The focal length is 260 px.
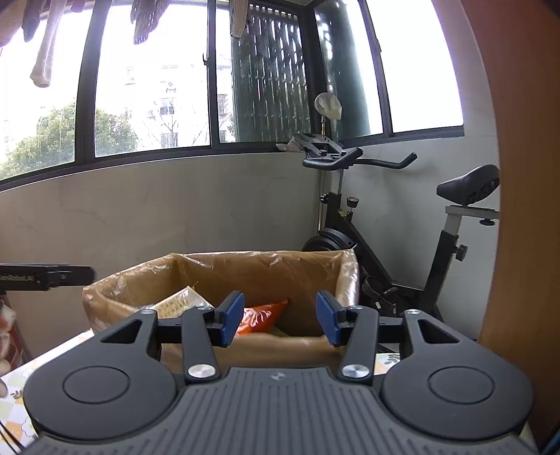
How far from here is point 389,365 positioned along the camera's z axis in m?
0.38

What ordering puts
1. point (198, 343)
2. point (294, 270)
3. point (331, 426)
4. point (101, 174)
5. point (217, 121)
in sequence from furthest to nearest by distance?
point (217, 121) → point (101, 174) → point (294, 270) → point (198, 343) → point (331, 426)

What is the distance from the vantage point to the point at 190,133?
4.272 feet

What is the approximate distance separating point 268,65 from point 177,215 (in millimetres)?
1206

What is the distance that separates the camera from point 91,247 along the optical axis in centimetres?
97.1

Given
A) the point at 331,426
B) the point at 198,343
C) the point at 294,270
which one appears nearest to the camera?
the point at 331,426

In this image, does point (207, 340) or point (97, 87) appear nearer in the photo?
point (207, 340)

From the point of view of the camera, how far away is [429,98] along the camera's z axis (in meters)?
1.00

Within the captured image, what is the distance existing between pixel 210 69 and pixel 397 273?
1523 millimetres

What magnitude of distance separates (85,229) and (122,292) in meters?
0.94

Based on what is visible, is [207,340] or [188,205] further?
[188,205]

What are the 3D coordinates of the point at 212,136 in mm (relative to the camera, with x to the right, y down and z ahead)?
(-365, -533, 1349)

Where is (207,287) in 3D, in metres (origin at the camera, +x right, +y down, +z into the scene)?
(-0.109, 0.084, 0.385)

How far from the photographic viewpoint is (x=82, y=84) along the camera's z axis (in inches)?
36.45

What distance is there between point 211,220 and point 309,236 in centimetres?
60.9

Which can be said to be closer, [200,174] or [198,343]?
[198,343]

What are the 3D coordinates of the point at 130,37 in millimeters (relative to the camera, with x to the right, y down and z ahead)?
(-855, -1123, 999)

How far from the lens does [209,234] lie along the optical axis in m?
1.26

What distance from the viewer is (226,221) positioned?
130.3cm

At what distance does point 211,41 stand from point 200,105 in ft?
1.47

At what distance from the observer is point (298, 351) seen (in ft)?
0.49

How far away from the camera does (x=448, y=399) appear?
0.131 ft

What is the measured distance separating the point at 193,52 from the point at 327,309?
5.370 feet
